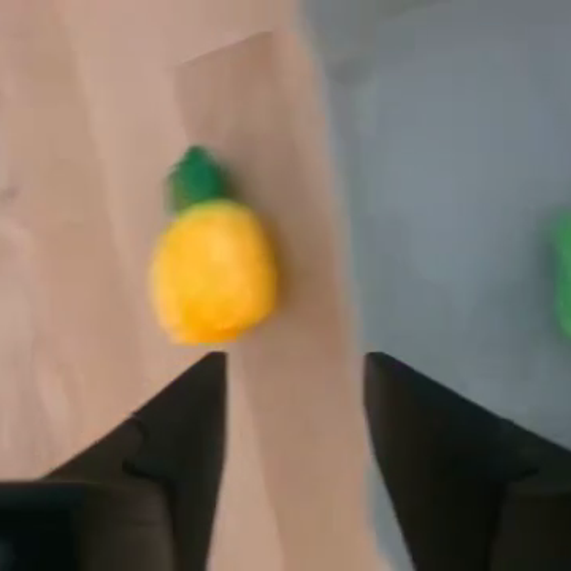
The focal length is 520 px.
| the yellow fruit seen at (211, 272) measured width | 4.7 cm |
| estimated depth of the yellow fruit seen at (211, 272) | 18.6 cm |
